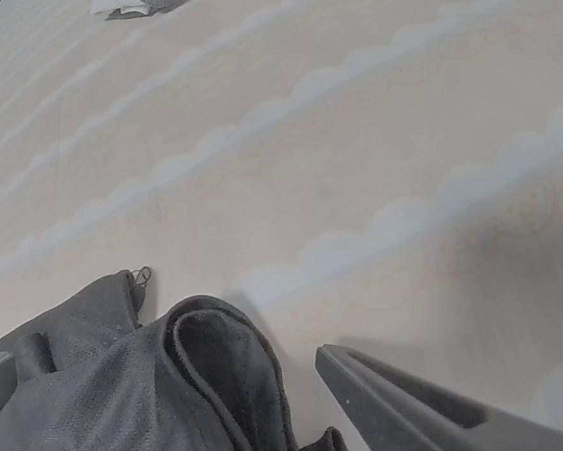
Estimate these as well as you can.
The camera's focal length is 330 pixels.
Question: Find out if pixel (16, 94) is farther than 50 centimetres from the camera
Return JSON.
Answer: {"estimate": false}

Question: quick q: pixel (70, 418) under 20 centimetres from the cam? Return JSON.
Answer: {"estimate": true}

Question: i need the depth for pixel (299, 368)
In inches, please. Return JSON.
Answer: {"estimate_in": 4.6}

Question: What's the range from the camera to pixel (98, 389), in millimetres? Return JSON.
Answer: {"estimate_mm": 110}

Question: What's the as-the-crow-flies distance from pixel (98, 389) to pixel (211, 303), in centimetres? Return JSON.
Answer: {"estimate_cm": 5.7}

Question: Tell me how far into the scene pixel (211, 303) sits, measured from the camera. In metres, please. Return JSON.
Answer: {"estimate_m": 0.123}

